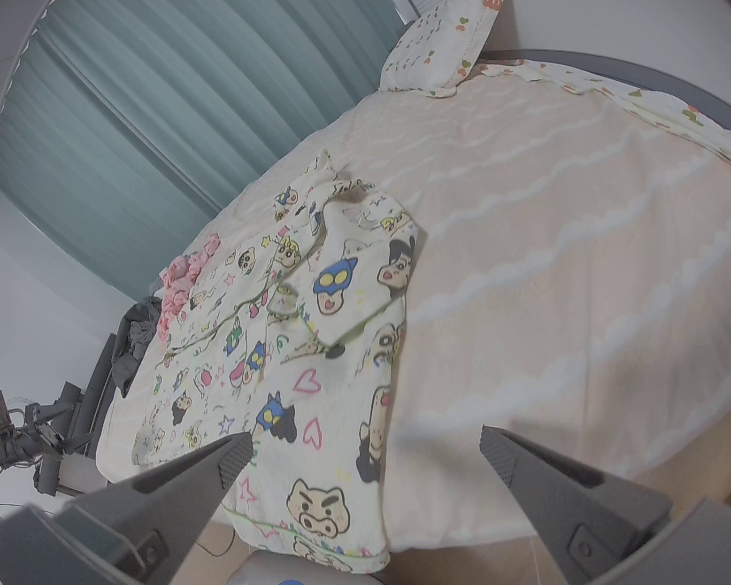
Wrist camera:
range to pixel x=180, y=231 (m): 1.618
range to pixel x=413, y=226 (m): 0.213
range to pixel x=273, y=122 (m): 1.262
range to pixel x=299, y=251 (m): 0.310
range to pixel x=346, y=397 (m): 0.155
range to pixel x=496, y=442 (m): 0.075
